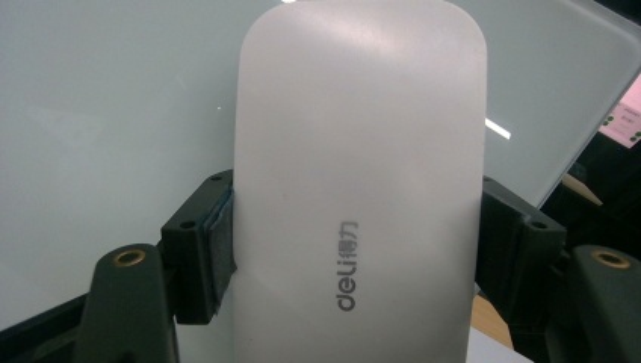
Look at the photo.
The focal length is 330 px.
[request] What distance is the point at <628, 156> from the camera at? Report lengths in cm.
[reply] Approx. 125.1 centimetres
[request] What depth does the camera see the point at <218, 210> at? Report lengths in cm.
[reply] Approx. 7.9 centimetres
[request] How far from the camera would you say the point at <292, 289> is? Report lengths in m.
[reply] Approx. 0.090 metres
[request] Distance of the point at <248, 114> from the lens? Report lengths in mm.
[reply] Approx. 86 millimetres
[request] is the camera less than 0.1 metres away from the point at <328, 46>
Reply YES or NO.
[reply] YES
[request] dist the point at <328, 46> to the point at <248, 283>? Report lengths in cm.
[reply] Approx. 6.7 centimetres
